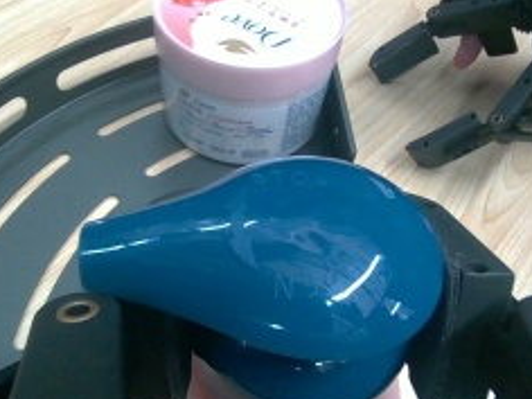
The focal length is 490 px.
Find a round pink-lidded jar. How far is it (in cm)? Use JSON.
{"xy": [251, 14], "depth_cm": 23.4}
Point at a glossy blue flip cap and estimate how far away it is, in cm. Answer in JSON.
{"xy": [289, 255], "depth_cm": 7.1}
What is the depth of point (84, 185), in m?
0.259
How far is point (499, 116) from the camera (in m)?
0.246
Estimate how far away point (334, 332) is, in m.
0.068
